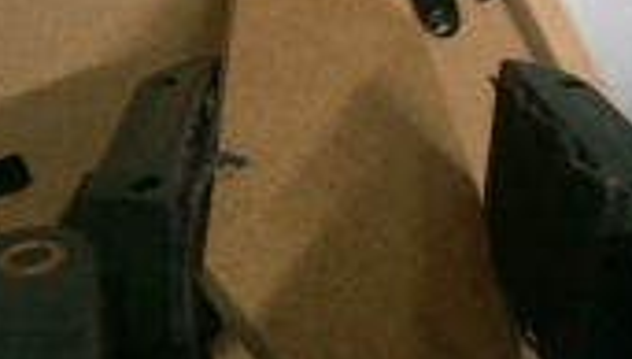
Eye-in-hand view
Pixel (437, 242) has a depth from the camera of 92 millimeters.
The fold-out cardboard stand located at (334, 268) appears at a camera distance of 83 millimeters.
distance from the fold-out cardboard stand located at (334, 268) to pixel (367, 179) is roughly 13 millimeters
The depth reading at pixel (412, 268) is 88 millimeters.
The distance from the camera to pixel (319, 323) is 79 millimeters.
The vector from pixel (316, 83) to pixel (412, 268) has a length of 25 millimeters.
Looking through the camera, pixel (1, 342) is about 58 millimeters away.
